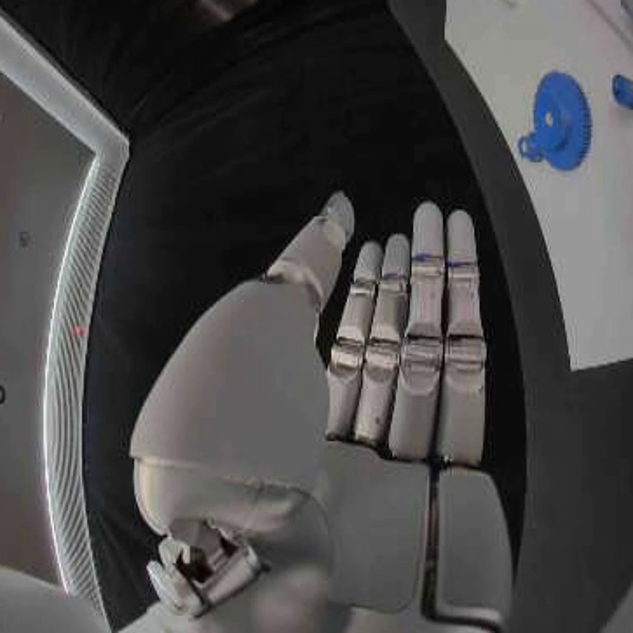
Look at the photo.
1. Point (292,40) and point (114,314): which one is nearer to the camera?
Point (292,40) is closer to the camera.
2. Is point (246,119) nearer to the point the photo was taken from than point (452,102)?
no
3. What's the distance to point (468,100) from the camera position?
I'd estimate 0.234 metres.
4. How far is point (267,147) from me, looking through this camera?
0.805 metres or so.
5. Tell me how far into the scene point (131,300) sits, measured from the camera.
The camera is 0.965 metres from point (131,300).
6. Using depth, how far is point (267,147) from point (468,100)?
Approximately 0.748 metres.
